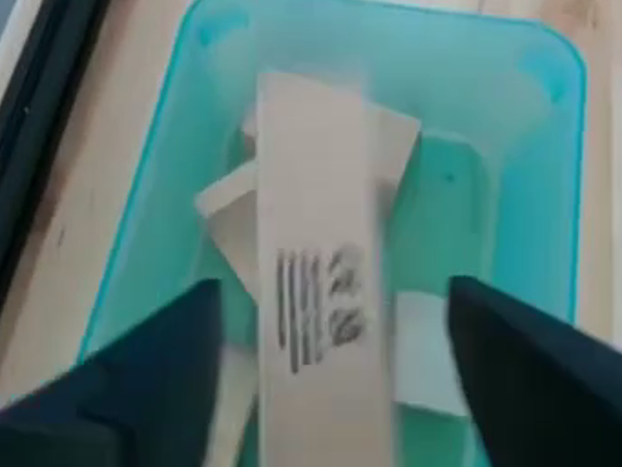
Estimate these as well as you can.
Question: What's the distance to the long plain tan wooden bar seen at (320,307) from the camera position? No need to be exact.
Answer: Estimated at 8 inches.

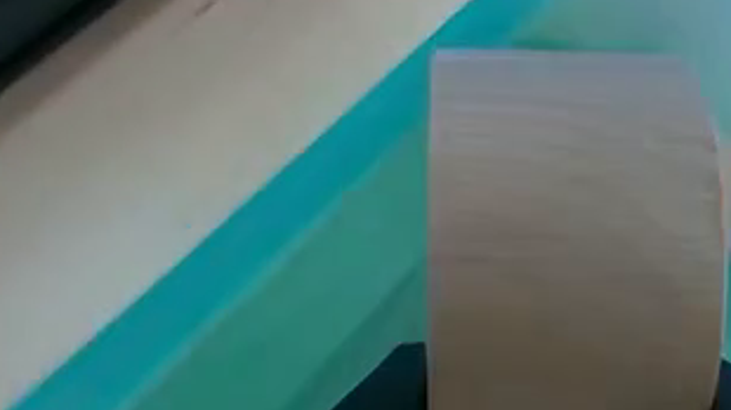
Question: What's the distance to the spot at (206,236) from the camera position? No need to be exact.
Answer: Estimated at 7 inches.

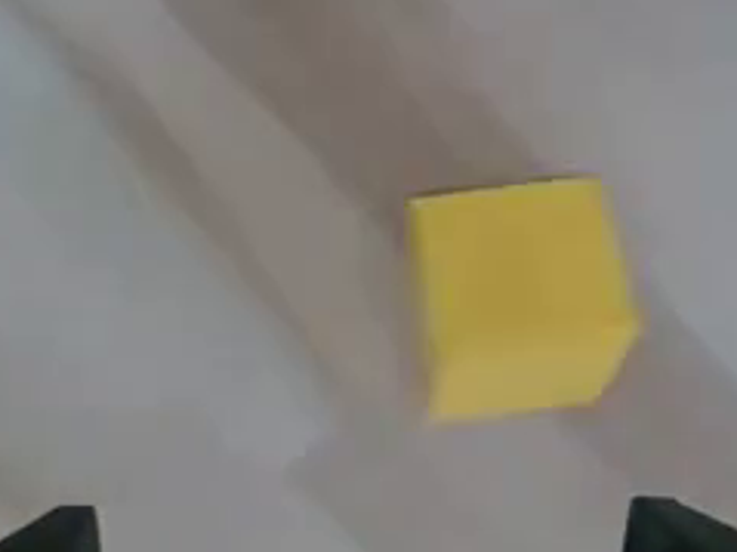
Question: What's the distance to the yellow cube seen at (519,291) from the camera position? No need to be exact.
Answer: Estimated at 7 inches.

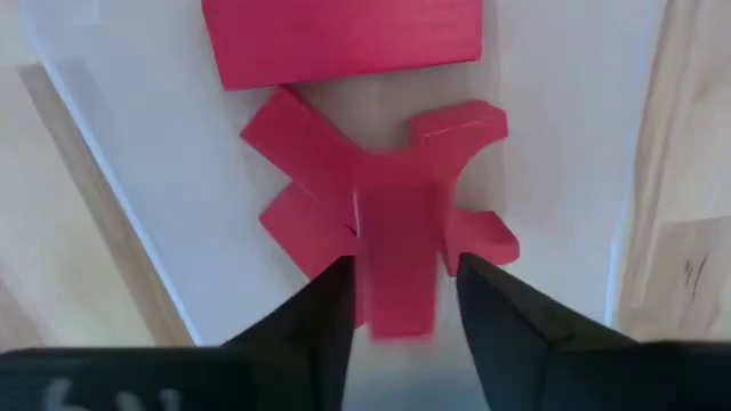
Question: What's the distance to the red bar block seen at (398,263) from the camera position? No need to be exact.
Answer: Estimated at 4 inches.

